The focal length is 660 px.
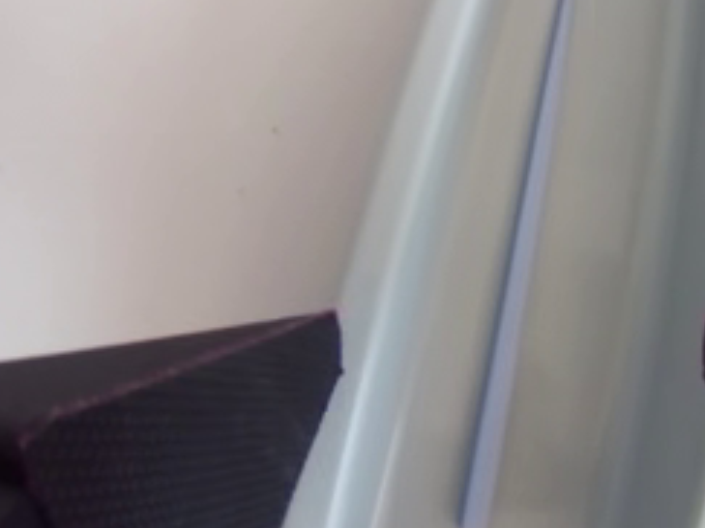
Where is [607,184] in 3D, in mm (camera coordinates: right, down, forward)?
(72, -22, 175)

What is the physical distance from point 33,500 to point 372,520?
4.85 inches

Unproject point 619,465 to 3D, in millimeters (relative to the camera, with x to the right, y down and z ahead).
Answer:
(66, 55, 157)

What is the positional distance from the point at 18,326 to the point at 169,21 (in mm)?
101

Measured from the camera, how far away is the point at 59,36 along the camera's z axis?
19.2 centimetres

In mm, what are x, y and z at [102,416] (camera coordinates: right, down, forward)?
(-24, 15, 58)

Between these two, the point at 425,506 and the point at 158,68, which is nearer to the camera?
the point at 425,506

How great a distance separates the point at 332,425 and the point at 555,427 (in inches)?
2.64

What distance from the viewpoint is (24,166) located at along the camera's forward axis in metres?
0.18

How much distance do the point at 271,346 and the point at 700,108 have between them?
0.472 ft

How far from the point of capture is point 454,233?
0.569 ft

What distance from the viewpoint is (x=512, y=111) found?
18.0 centimetres

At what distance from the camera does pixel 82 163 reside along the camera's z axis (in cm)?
18.3

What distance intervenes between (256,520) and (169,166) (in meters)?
0.12

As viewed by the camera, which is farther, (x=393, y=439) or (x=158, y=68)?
(x=158, y=68)

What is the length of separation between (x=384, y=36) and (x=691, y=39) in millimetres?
98

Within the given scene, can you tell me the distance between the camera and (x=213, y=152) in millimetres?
182

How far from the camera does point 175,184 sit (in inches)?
7.11

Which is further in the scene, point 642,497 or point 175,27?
point 175,27

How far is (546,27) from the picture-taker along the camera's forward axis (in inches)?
7.29

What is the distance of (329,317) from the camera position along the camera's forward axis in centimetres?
11.0
